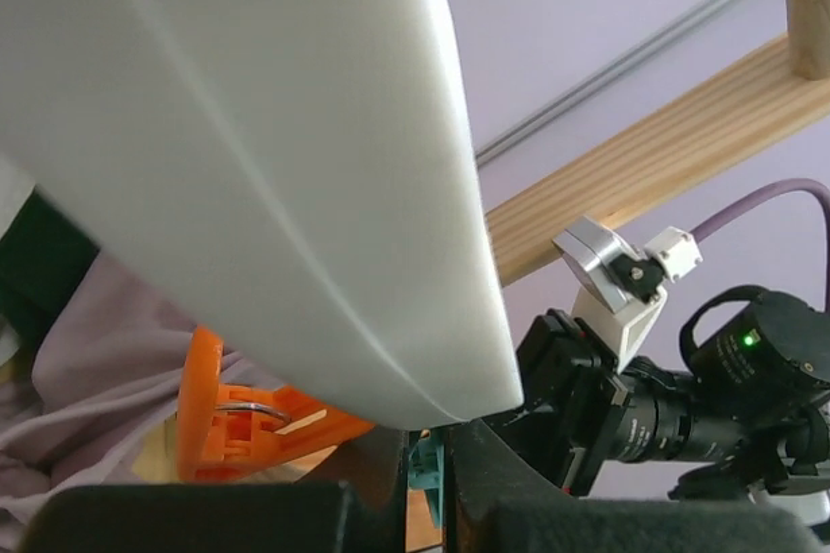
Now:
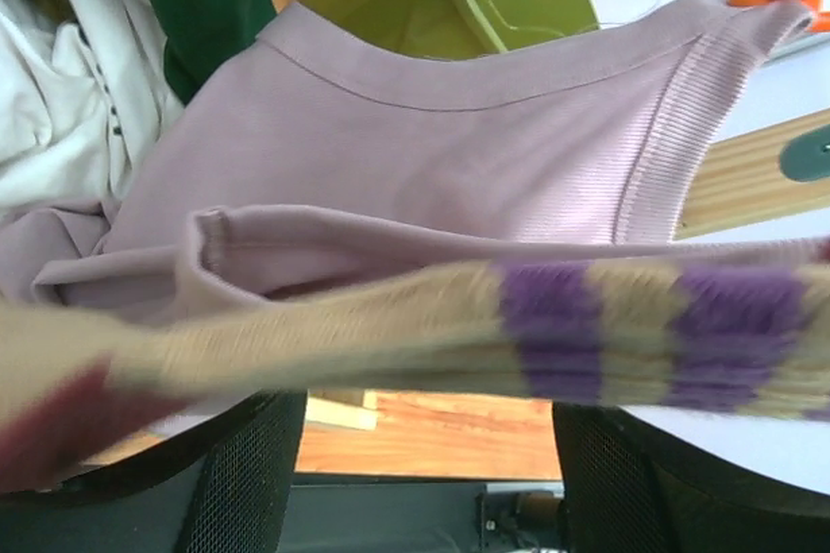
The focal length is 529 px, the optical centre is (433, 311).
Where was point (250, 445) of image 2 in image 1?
on the gripper
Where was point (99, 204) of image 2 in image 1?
out of view
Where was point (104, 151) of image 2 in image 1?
out of view
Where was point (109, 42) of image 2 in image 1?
out of view
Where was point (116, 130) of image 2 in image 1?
out of view
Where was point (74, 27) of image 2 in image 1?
out of view
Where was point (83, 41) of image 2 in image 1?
out of view
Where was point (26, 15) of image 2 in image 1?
out of view
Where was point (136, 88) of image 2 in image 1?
out of view
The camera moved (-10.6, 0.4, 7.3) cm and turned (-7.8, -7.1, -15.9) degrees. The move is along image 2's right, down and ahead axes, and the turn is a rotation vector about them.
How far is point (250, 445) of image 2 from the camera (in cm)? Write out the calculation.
Same point in image 1: it moves with the camera, so can't triangulate
Depth by eye ~ 9.9 cm
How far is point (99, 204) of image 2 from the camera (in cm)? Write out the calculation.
Same point in image 1: out of view, so can't triangulate
Depth by eye ~ 28.2 cm
